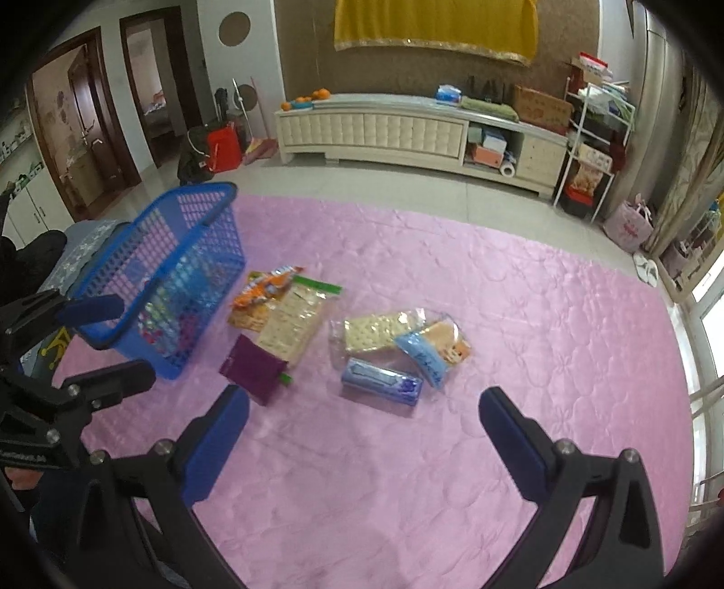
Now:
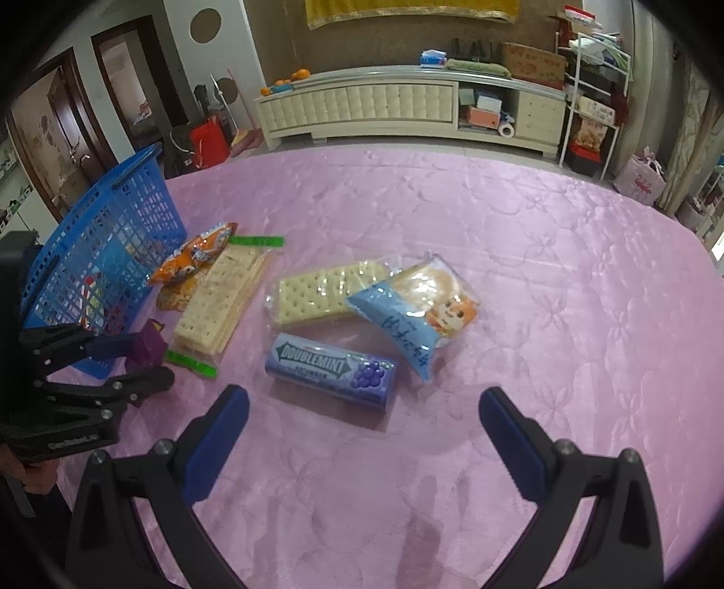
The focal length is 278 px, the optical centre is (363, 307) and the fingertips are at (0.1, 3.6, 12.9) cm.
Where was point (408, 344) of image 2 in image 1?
[430, 369]
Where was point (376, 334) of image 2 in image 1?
[409, 361]
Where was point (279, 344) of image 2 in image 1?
[351, 364]
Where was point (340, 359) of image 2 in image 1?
[391, 376]
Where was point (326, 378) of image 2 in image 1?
[383, 386]
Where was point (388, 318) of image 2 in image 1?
[419, 353]
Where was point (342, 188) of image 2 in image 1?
[378, 246]
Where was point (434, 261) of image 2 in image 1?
[446, 318]
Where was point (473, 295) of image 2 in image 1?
[468, 342]
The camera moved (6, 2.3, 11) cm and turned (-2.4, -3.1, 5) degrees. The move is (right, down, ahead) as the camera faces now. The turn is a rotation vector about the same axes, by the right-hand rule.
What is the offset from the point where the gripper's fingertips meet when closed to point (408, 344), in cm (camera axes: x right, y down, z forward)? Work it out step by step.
In image 1: (430, 369)
Lens distortion: too large to triangulate
Depth: about 15.3 cm
Right of the camera = (x - centre x) * depth / focal length = (408 - 363) * 15.3 / 278 = 2.5 cm
Down from the camera = (y - centre y) * depth / focal length = (344 - 307) * 15.3 / 278 = 2.0 cm
From the fingertips = (right, down, depth) - fingertips = (2.5, 2.0, 15.3) - (0.1, 3.6, 12.9) = (2.4, -1.6, 2.4) cm
Between the fingers? no
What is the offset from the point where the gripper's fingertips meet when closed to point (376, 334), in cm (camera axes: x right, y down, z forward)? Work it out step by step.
In image 1: (409, 361)
Lens distortion: small
With the camera's turn undone = (409, 361) rotated by (2.4, 3.1, -5) degrees = (428, 345)
Shift in x = 428 - 376 = 52 px
Pixels from centre = 428 - 363 = 65 px
Depth = (focal length * move right - pixels from centre * move ahead) / shift = (278 * 6 - 65 * 11) / 52 = (1668 - 715) / 52 = 953 / 52 = 18.3 cm
Right of the camera = (x - centre x) * depth / focal length = (376 - 363) * 18.3 / 278 = 0.9 cm
Down from the camera = (y - centre y) * depth / focal length = (334 - 307) * 18.3 / 278 = 1.8 cm
From the fingertips = (right, down, depth) - fingertips = (0.9, 1.8, 18.3) - (0.1, 3.6, 12.9) = (0.8, -1.8, 5.4) cm
Between the fingers? no
